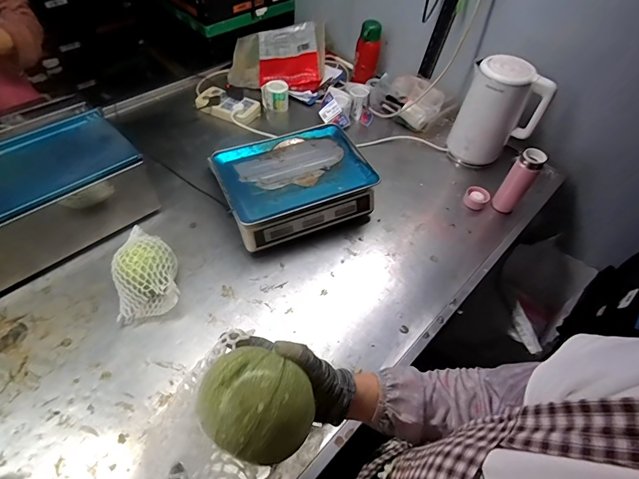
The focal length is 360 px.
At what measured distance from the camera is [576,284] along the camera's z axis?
3.998 feet

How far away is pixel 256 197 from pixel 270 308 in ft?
0.77

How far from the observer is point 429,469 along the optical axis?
0.29 m

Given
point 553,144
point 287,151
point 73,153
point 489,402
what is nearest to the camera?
point 489,402

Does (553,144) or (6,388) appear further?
(553,144)

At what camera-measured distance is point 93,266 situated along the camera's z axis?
2.478ft

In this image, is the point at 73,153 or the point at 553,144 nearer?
the point at 73,153

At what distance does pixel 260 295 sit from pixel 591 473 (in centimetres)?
60.2

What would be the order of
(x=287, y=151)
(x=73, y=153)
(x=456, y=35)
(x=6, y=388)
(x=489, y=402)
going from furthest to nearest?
(x=456, y=35) → (x=287, y=151) → (x=73, y=153) → (x=6, y=388) → (x=489, y=402)

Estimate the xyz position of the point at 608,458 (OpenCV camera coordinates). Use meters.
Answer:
(0.167, 0.126, 0.210)

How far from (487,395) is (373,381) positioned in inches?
5.06

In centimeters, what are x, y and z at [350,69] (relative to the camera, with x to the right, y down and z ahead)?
(11.0, -61.1, 130.8)

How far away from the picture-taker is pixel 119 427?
0.58 meters

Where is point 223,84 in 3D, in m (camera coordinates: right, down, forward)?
(-0.300, -0.482, 1.133)

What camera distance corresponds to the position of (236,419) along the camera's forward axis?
29.8 cm

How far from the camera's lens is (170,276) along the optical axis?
0.68 meters

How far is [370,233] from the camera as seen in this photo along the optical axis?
853 mm

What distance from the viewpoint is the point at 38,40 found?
0.89 metres

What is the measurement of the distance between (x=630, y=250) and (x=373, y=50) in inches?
37.51

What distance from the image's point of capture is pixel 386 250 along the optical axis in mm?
826

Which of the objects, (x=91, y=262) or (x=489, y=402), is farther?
(x=91, y=262)

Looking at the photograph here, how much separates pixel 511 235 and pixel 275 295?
1.832ft

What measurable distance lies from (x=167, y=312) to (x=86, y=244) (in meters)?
0.25
